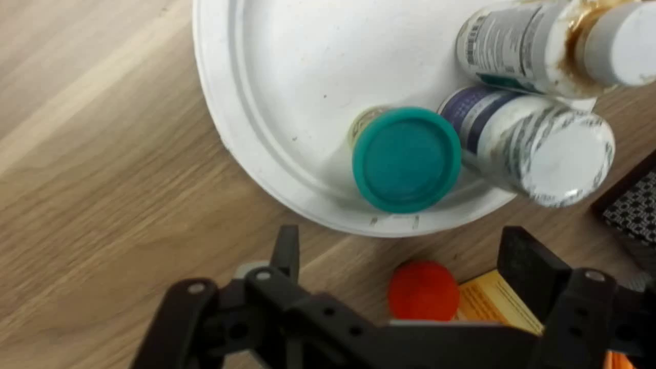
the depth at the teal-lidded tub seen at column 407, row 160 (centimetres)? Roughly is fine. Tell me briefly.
Depth: 18 centimeters.
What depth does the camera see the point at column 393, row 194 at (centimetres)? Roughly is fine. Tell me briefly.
I'd estimate 18 centimeters.
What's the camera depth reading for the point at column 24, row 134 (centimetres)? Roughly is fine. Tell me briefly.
It's roughly 20 centimeters from the lens.
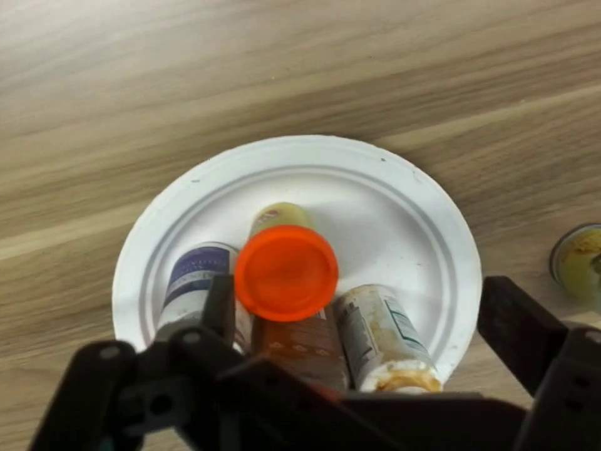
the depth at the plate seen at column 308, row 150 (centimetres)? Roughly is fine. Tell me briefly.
Depth: 23 centimeters.
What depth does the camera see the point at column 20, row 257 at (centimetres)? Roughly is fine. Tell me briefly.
I'd estimate 27 centimeters.
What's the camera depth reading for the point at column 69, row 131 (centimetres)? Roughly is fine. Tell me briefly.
It's roughly 24 centimeters from the lens.
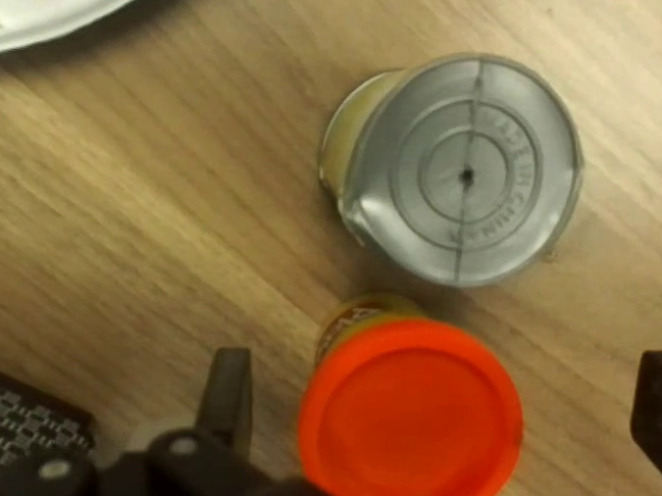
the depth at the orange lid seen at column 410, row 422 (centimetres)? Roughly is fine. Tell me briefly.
Depth: 16 centimeters.
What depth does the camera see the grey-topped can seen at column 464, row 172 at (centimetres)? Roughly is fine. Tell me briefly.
I'd estimate 14 centimeters.
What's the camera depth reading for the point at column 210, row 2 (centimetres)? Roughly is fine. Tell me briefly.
It's roughly 19 centimeters from the lens.
